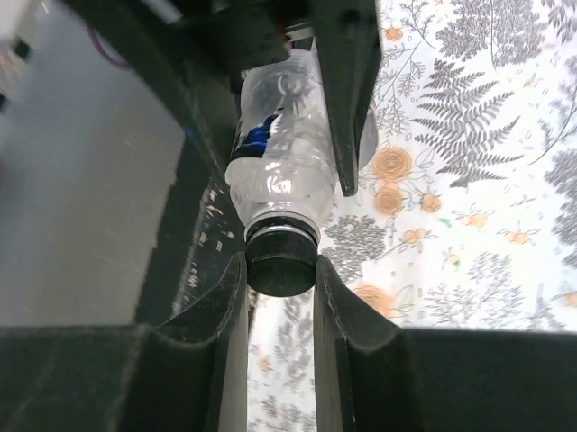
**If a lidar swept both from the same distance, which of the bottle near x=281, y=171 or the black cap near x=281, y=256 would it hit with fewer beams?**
the black cap

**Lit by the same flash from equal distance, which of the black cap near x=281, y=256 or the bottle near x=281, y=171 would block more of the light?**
the bottle

